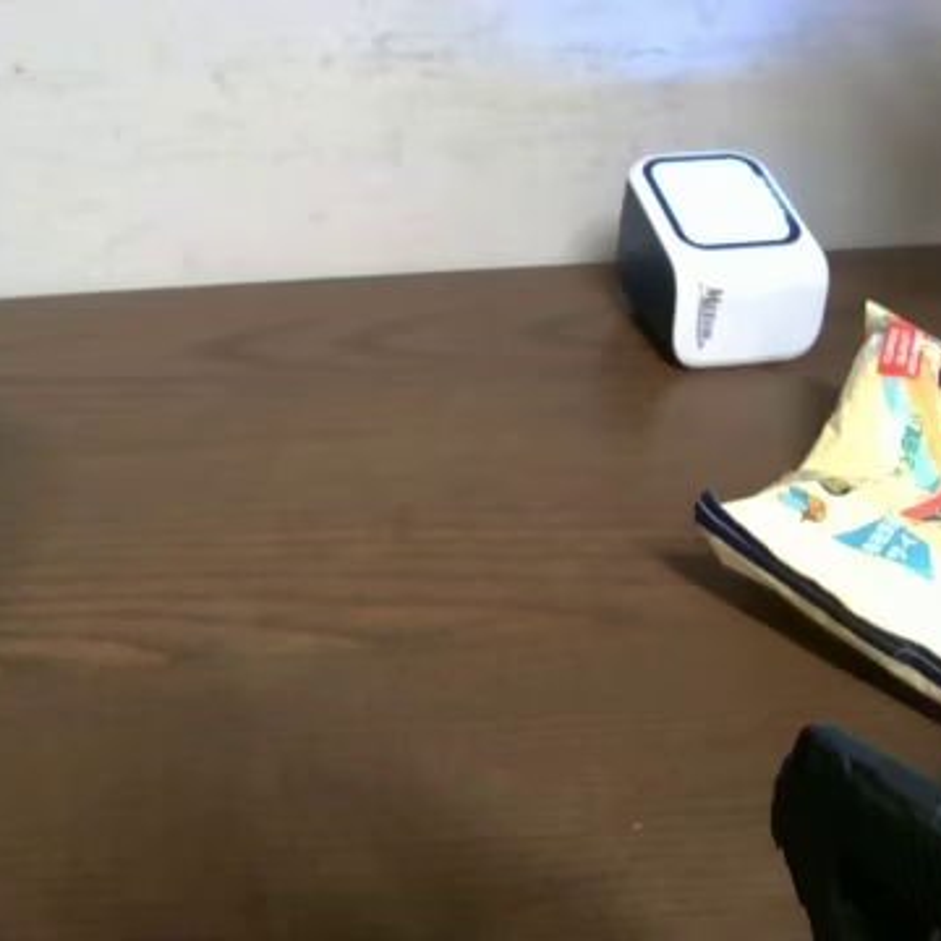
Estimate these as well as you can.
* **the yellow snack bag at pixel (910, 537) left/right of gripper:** Right.
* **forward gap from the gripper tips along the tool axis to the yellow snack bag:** 20.1 centimetres.
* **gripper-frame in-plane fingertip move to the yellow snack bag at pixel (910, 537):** Right 20.7 centimetres / down 8.7 centimetres.
